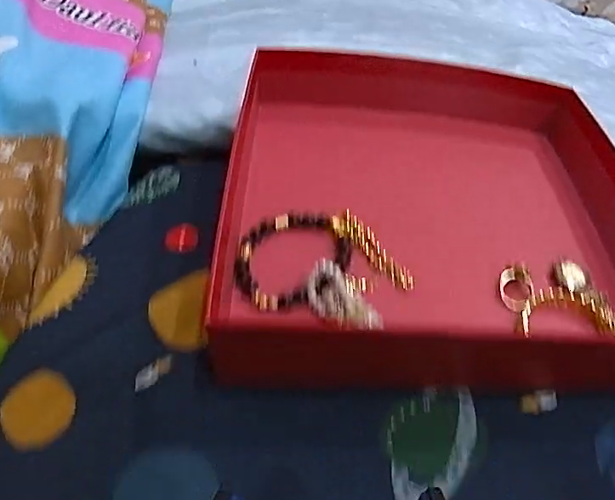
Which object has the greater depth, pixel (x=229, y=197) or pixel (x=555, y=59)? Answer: Pixel (x=555, y=59).
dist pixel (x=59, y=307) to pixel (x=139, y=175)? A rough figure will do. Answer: 150 millimetres.
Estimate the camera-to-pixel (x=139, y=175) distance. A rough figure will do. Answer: 380 millimetres.
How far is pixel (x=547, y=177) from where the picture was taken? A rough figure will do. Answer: 350 millimetres.
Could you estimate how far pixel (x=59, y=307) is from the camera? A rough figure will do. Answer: 257 millimetres.
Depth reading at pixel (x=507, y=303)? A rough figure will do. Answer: 260 millimetres.
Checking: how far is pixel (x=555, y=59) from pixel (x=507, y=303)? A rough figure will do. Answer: 613 millimetres.
